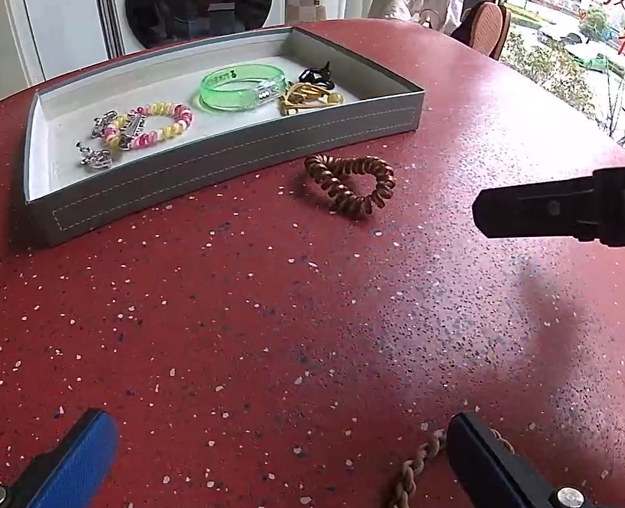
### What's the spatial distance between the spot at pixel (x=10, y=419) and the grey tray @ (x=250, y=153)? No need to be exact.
0.20 m.

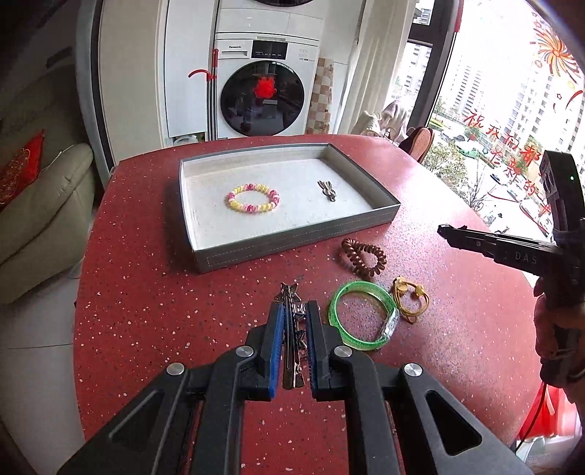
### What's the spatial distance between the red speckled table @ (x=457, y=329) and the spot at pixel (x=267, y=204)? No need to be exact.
0.30 m.

